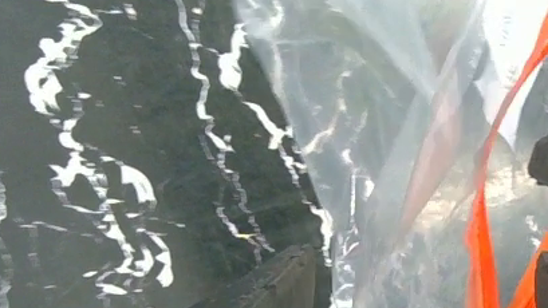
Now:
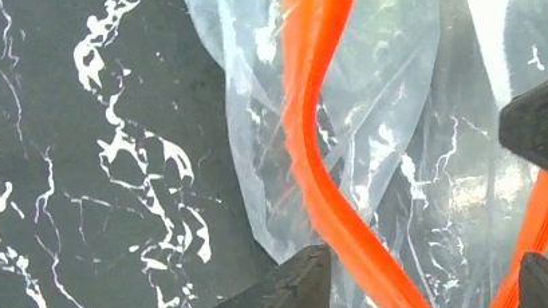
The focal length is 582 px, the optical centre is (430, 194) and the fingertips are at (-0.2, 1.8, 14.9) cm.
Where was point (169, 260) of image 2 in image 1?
[128, 285]
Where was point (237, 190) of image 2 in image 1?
[199, 215]
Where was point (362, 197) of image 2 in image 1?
[326, 218]
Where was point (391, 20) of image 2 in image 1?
[355, 50]
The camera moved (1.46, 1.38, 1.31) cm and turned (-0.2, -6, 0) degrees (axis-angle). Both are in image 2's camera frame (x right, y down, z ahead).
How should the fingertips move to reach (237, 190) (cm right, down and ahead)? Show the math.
In image 1: (199, 215)
Lens distortion: small
With the camera's turn undone = (199, 215) rotated by (0.2, 6, 0) degrees = (267, 212)
Disparity in x = 267 - 237 = 30 px
Pixels from centre = 267 - 430 = -163 px
Depth = (focal length * move right - pixels from centre * move ahead) / disparity = (582 * 1.46 - (-163) * 1.31) / 30 = (849.72 - (-213.53)) / 30 = 1063.25 / 30 = 35.4 cm
Right of the camera = (x - centre x) * depth / focal length = (237 - 430) * 35.4 / 582 = -11.7 cm
Down from the camera = (y - centre y) * depth / focal length = (190 - 194) * 35.4 / 582 = -0.2 cm
Offset = (right, down, depth) - fingertips = (-11.7, -0.2, 35.4) - (-0.2, 1.8, 14.9) = (-11.5, -2.0, 20.5) cm
If I closed now, would that point be between the fingertips? no
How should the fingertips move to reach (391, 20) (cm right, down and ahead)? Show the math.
In image 1: (355, 50)
Lens distortion: small
With the camera's turn undone = (355, 50) rotated by (0.2, 6, 0) degrees = (416, 49)
Disparity in y = 49 - 20 = 29 px
Pixels from centre = 49 - 194 = -145 px
Depth = (focal length * move down - pixels from centre * move ahead) / disparity = (582 * 1.38 - (-145) * 1.31) / 29 = (803.16 - (-189.95)) / 29 = 993.11 / 29 = 34.2 cm
Right of the camera = (x - centre x) * depth / focal length = (391 - 430) * 34.2 / 582 = -2.3 cm
Down from the camera = (y - centre y) * depth / focal length = (20 - 194) * 34.2 / 582 = -10.2 cm
Offset = (right, down, depth) - fingertips = (-2.3, -10.2, 34.2) - (-0.2, 1.8, 14.9) = (-2.1, -12.0, 19.3) cm
If I closed now, would that point be between the fingertips? no
